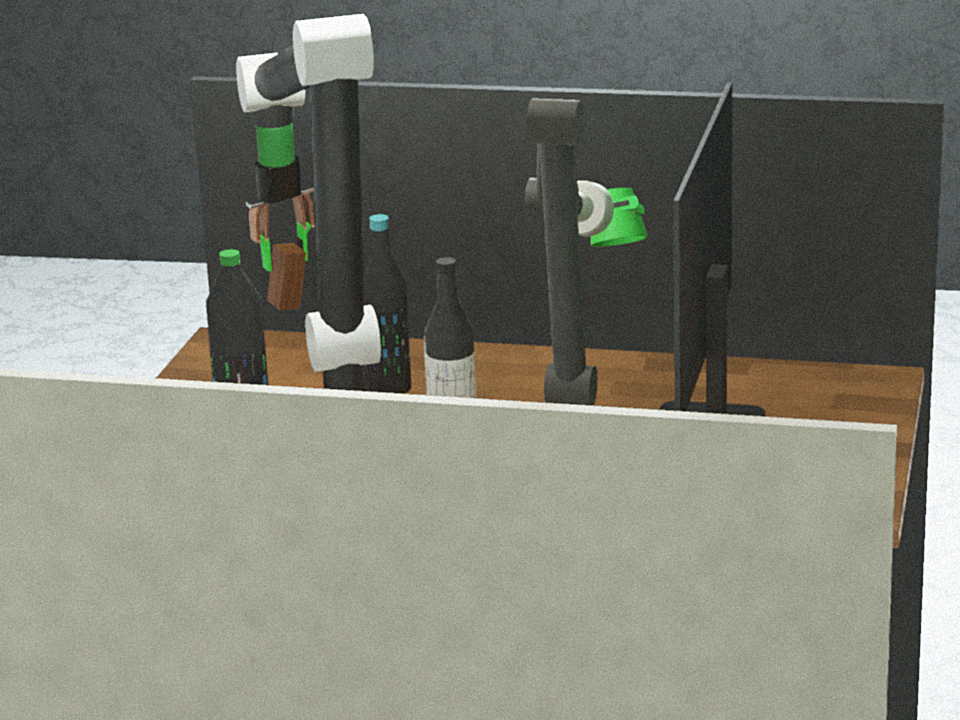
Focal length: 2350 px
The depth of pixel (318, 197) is 3.48 meters.
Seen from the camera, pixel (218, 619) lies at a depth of 3.28 meters.
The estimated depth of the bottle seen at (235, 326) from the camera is 3.65 meters.
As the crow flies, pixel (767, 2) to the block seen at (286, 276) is 2.77 meters.
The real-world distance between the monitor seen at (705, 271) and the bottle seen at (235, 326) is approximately 0.73 meters.
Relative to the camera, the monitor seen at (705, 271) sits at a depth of 3.56 meters.
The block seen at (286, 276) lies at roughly 4.08 meters from the camera.
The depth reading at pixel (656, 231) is 4.02 meters.
